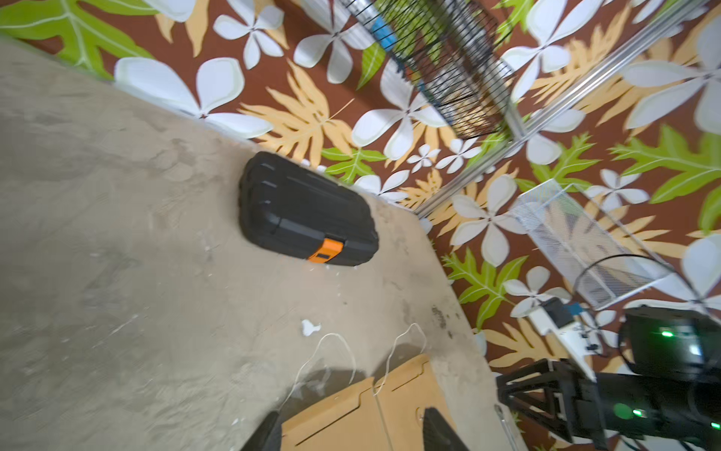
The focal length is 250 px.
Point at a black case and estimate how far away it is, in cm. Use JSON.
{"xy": [296, 209], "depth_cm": 35.2}
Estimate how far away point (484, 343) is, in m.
0.72
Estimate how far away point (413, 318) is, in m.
0.53
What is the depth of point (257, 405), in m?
0.26
